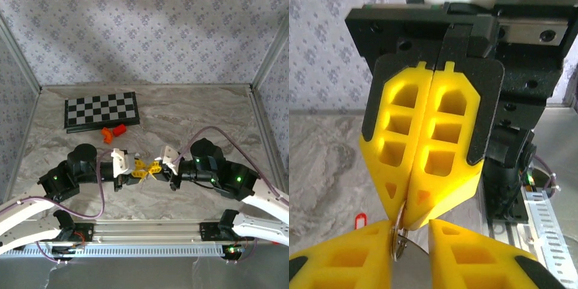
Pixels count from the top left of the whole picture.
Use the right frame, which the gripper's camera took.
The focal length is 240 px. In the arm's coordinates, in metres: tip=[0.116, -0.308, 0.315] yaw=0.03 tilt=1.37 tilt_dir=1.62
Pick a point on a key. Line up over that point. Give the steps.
Key: pixel (396, 240)
Going straight down, the gripper lands at: (410, 233)
Offset right in the picture ≈ -0.005 m
Offset up in the picture ≈ -0.005 m
Picture right, in the arm's axes = (cos(yaw), sin(yaw)) = (cos(0.03), sin(0.03)) = (1.000, 0.030)
Picture up, in the arm's axes = (-sin(yaw), cos(yaw)) = (-0.030, 1.000)
Move = offset right × picture right + offset up × picture up = -0.005 × (1.000, 0.030) + (-0.005) × (-0.030, 1.000) = (-0.005, -0.005) m
Target = tip + move = (0.116, -0.308) + (-0.005, -0.005) = (0.111, -0.313) m
Length of the move = √((-0.005)² + (-0.005)²) = 0.007 m
Lined up to begin with (within 0.02 m)? 0.007 < 0.02, so yes
